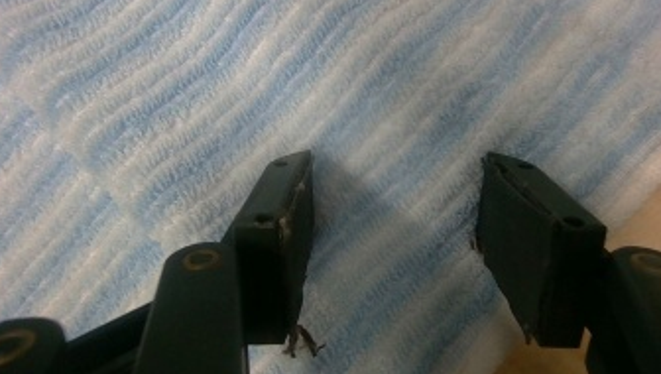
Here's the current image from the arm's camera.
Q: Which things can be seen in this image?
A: The image shows a striped cloth, two black gripper fingers and a tan surface.
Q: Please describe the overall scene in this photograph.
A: The photograph shows a close view of a ribbed textile with pale blue and white stripes, part of which appears to be folded over. Two dark gripper fingers extend into the view from the lower left and lower right, with a gap between them. A tan surface is visible at the lower right.
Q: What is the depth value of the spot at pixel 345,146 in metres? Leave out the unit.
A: 0.11
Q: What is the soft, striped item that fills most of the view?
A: A blue and white cloth.
